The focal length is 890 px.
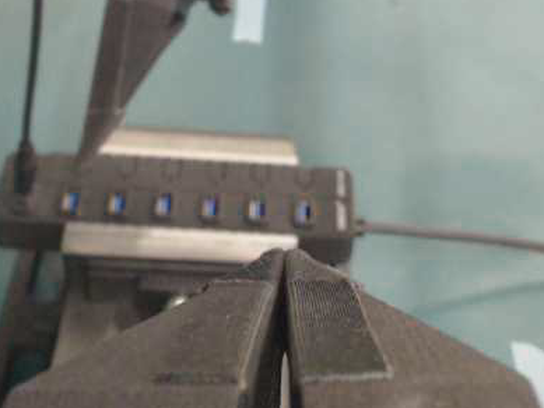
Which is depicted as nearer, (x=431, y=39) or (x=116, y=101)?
(x=116, y=101)

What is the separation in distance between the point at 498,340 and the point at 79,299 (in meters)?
0.199

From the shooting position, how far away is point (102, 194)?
1.324ft

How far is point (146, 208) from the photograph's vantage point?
39.9 cm

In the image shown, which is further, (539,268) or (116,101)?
(539,268)

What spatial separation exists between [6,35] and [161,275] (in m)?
0.249

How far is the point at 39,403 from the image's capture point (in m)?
0.082

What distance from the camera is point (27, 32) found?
56.4 cm

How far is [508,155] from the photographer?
1.694 ft

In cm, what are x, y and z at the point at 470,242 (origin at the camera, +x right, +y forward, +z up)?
(10.5, 46.8, -2.0)

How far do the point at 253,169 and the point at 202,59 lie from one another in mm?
160

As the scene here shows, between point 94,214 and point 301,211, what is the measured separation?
0.302 ft

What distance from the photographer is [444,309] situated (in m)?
0.436

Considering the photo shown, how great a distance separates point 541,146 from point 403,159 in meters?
0.087

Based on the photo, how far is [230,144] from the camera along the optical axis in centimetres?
43.8

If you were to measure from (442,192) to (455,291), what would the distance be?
70 mm

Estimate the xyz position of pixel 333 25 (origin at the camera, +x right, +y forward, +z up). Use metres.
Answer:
(0.041, 0.592, 0.118)

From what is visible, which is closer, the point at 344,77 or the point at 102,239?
the point at 102,239

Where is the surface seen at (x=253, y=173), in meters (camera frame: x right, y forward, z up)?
(-0.008, 0.419, 0.014)

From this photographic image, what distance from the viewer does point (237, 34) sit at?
1.898ft

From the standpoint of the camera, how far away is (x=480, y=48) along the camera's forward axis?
0.586 metres
